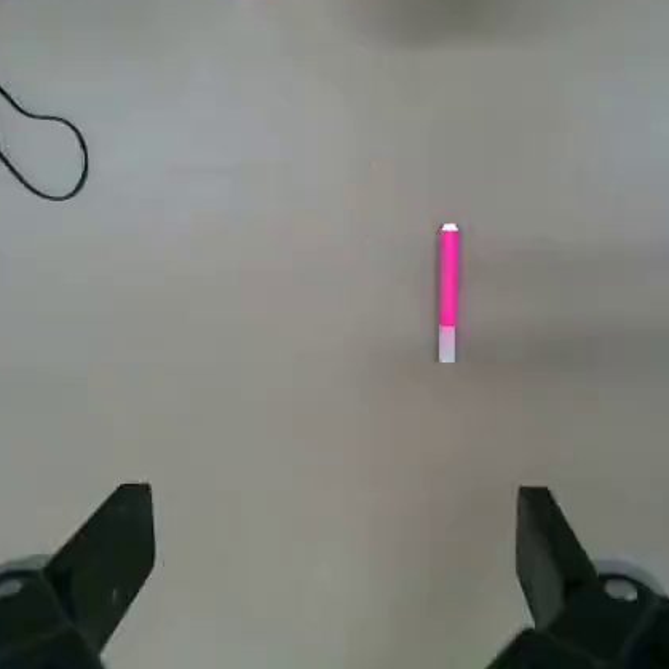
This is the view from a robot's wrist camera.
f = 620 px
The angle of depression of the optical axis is 77 deg.
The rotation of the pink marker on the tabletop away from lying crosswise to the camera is 89 deg.
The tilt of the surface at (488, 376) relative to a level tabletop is 0 deg.
